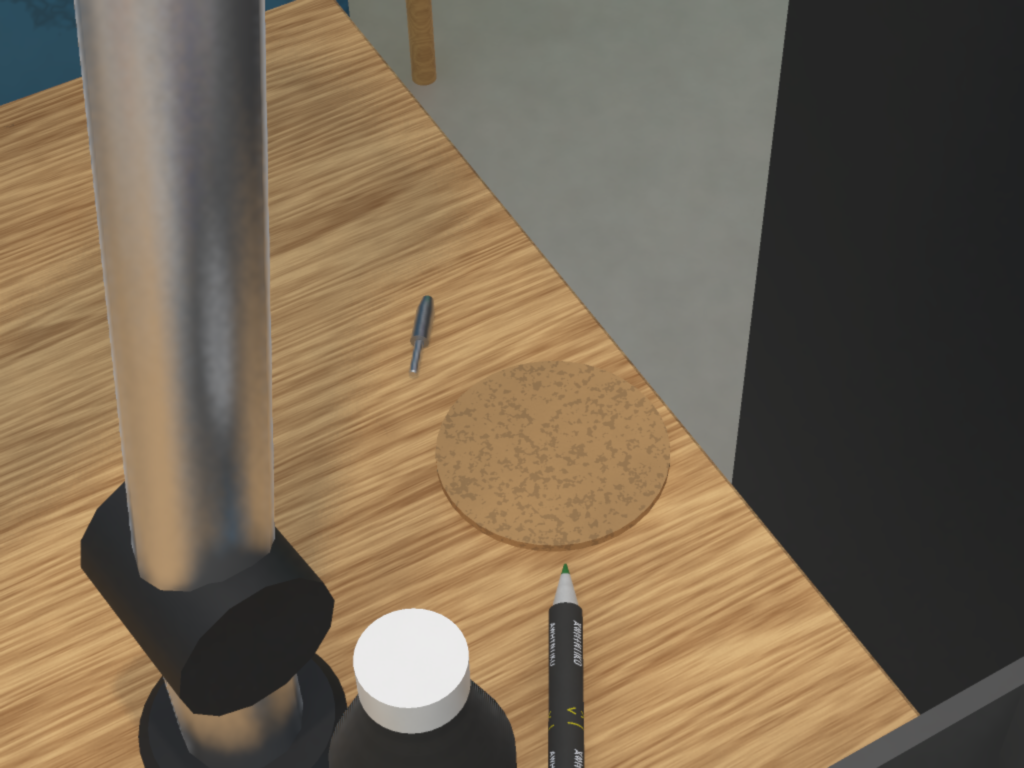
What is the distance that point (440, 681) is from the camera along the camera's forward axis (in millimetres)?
465

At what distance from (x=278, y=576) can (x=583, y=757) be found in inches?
6.22

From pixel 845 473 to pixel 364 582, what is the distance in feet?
2.337

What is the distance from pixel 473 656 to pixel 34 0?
38.8 cm

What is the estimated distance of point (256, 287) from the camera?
451mm

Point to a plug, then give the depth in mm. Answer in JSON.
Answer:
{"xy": [421, 331], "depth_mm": 757}

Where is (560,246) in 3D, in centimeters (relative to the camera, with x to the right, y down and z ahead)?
(5.0, -14.2, 186.8)

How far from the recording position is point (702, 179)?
1.928 metres

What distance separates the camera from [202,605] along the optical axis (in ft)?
1.687

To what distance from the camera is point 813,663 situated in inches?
25.91

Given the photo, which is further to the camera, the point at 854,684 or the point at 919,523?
the point at 919,523

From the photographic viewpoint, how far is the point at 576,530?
0.694 m

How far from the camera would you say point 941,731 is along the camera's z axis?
50.5 centimetres

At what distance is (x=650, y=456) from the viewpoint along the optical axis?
716mm

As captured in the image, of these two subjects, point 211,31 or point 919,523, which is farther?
point 919,523

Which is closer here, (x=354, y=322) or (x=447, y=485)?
(x=447, y=485)

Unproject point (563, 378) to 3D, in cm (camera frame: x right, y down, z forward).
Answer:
(2.1, -0.2, 74.4)

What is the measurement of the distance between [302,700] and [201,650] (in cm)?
10.4
